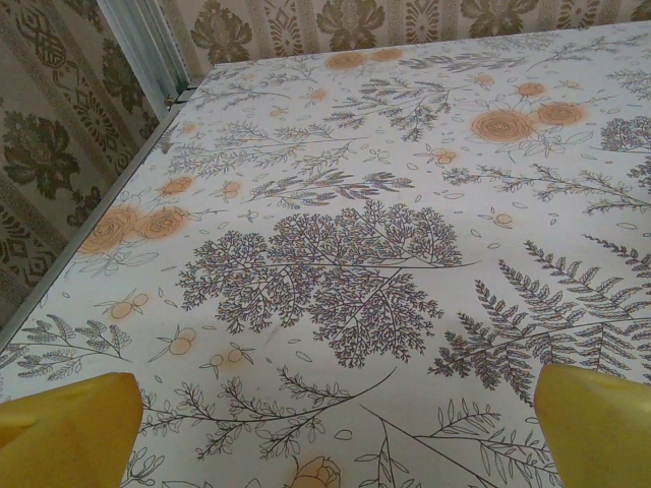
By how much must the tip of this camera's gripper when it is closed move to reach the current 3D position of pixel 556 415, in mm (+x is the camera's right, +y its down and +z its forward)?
(48, 3, -8)

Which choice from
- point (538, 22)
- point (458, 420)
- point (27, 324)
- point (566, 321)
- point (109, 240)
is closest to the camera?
point (458, 420)

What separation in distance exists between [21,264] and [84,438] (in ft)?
0.970

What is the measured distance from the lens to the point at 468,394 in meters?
0.157

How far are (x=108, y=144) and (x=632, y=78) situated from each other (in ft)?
1.487

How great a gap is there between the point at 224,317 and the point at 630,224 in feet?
0.700

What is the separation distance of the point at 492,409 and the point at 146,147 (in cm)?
36.0

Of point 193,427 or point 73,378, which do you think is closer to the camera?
point 193,427

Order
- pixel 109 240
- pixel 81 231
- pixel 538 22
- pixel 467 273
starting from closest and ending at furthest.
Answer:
pixel 467 273 < pixel 109 240 < pixel 81 231 < pixel 538 22

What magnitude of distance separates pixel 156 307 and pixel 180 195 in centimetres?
9.6

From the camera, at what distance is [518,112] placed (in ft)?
0.929

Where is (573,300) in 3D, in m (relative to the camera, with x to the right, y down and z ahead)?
(0.110, 0.025, 0.178)

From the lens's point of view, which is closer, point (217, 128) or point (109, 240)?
point (109, 240)

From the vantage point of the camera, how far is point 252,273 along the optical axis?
0.218 meters

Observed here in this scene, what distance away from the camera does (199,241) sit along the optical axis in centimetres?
24.3

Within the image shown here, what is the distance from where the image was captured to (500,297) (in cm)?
18.5

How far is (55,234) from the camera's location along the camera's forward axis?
33.0 cm

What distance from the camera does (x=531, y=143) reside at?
257 millimetres

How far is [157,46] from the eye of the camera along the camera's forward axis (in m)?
0.424

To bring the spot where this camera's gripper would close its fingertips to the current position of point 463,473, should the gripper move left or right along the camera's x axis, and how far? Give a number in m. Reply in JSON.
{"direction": "right", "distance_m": 0.046}

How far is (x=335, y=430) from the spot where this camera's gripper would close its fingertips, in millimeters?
74

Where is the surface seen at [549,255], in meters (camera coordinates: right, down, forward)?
(0.110, 0.005, 0.196)

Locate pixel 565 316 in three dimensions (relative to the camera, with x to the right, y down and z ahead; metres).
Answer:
(0.104, 0.032, 0.173)

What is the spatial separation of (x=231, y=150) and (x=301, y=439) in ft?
0.733

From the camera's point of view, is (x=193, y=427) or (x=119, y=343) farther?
(x=119, y=343)

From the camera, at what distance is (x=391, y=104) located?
0.317 meters

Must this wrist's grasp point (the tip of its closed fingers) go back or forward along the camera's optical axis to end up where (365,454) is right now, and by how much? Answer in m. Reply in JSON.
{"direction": "forward", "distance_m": 0.055}
